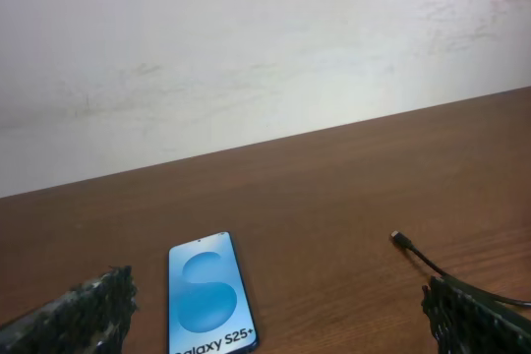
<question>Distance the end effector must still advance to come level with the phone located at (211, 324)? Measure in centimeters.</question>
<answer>12.6cm along the approach axis.</answer>
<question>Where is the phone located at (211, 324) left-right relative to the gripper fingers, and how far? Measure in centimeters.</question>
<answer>That's 6.5cm to the left.</answer>
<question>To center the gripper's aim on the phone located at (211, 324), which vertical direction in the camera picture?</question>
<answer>Camera frame says down.</answer>
